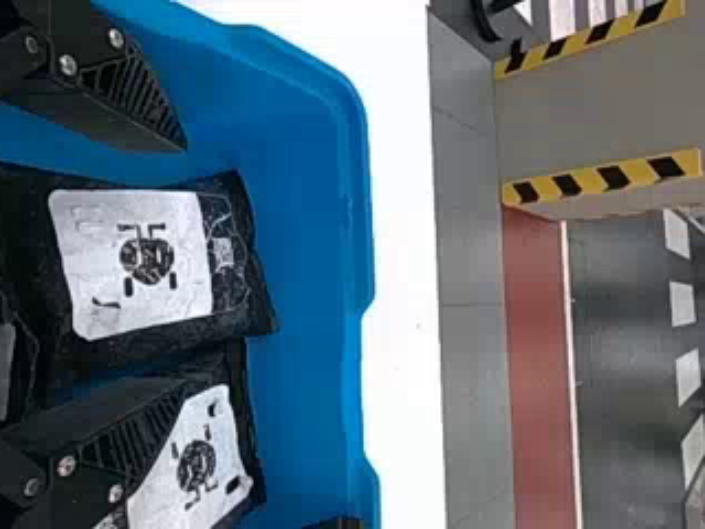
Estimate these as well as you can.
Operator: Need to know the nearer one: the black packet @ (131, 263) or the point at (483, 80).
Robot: the black packet @ (131, 263)
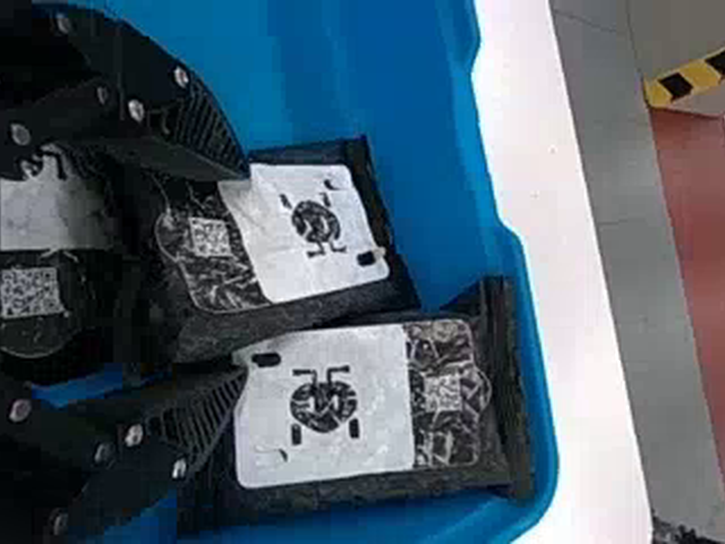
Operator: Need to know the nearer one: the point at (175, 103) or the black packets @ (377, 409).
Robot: the point at (175, 103)
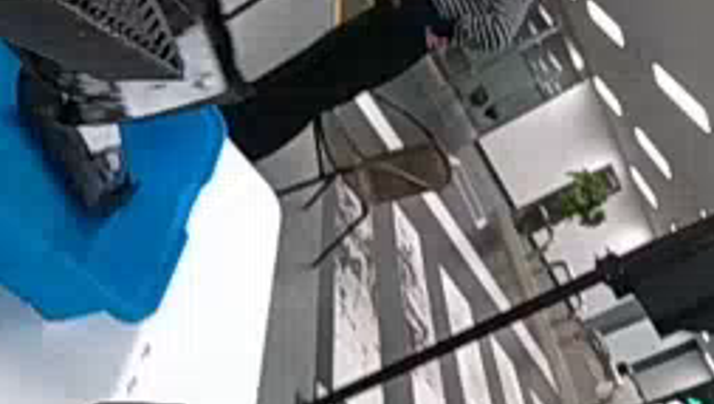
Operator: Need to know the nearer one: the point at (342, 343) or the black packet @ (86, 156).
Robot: the black packet @ (86, 156)
